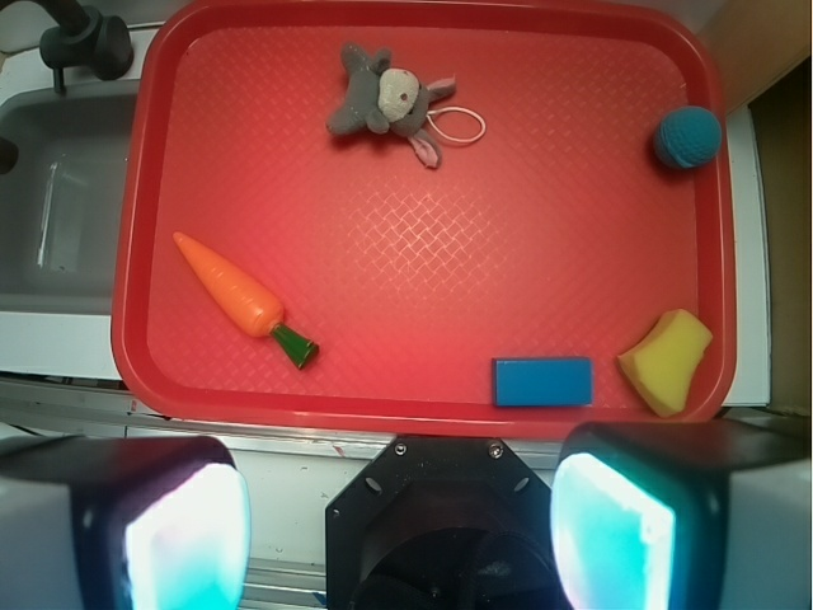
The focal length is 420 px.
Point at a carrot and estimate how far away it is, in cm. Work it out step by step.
Location: (233, 289)
Edges: (228, 316), (255, 281)
Size in the image = √((255 - 228)² + (316 - 281)²) = 44 px
Real size ≈ 2.9 cm
Depth = focal length · real size / size in the image = 420 · 2.9 / 44 = 27.7 cm
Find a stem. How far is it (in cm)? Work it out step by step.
Location: (296, 345)
Edges: (276, 326), (311, 360)
Size in the image = √((311 - 276)² + (360 - 326)²) = 49 px
Real size ≈ 3.1 cm
Depth = focal length · real size / size in the image = 420 · 3.1 / 49 = 26.6 cm
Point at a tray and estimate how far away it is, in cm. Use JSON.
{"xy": [419, 254], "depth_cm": 28.8}
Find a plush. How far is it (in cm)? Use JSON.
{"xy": [381, 99], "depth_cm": 26.3}
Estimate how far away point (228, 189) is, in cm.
29.7
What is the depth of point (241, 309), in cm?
26.8
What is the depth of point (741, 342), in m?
0.277
